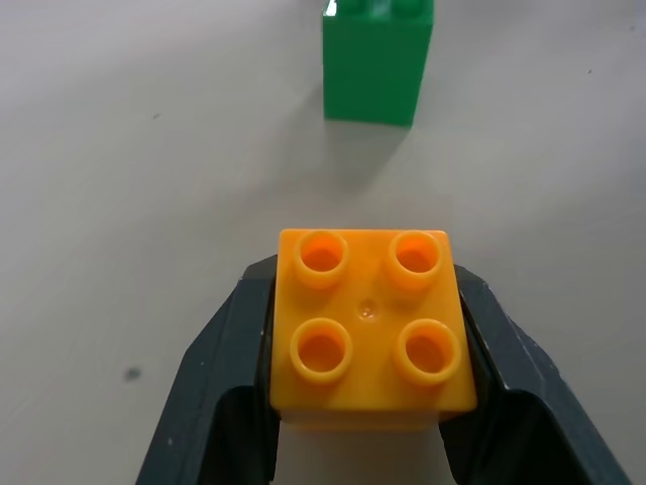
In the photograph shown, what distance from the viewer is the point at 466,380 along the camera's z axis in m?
0.065

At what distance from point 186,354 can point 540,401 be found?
0.179 feet

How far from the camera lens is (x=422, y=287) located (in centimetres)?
7.3

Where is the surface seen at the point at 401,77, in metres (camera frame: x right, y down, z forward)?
(0.026, -0.055, 0.130)

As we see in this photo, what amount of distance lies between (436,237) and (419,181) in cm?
6.1

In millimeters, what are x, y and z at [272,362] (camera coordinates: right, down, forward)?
(-9, 20, 68)

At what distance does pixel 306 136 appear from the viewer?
0.486 ft

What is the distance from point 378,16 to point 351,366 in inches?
4.02

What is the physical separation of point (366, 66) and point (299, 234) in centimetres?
7.9

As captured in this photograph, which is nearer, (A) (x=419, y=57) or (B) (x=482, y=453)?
(B) (x=482, y=453)

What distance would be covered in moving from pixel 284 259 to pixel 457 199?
7.3cm

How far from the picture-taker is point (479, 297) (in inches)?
3.04

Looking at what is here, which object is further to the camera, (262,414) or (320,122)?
(320,122)

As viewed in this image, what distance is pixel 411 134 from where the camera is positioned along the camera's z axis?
0.470 ft

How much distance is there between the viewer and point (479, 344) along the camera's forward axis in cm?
6.8

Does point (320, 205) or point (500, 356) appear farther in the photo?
point (320, 205)

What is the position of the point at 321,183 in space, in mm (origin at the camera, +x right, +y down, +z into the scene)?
(-1, -21, 136)

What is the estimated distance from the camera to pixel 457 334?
69mm

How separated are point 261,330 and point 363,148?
93mm

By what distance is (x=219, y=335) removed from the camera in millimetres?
67

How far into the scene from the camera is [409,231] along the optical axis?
75 millimetres
